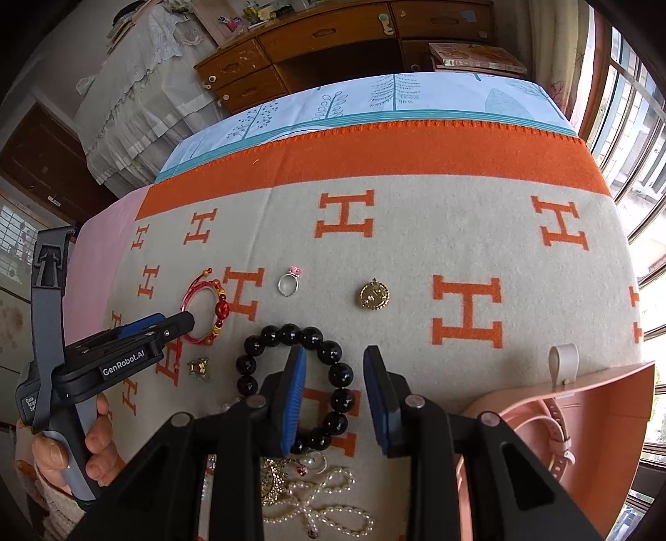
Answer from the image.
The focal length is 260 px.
Question: I'd like to know the distance between point 328,293 and point 383,288. Give it in m. Roughly is fine.
Answer: about 0.04 meters

Question: What depth would a depth sensor at the camera report for point 383,288? Give it in m. Roughly is fine.
Answer: about 0.16 meters

Question: How far does the camera sit from point 177,99? Give it in m. Roughly is fine.
Answer: about 0.77 meters

Question: Which is closest to the camera between point 373,275 and point 330,108?
Answer: point 373,275

Question: Depth check: is point 129,251 in front of point 283,129 from the camera's point of view? (yes/no)
Answer: no

Question: Camera-to-point 328,293 range? Give it in m. Roughly is fine.
Answer: about 0.18 meters

Question: How much distance lies between point 177,99 and point 283,129, point to point? Give it in m. Roughly is fine.
Answer: about 1.07 meters

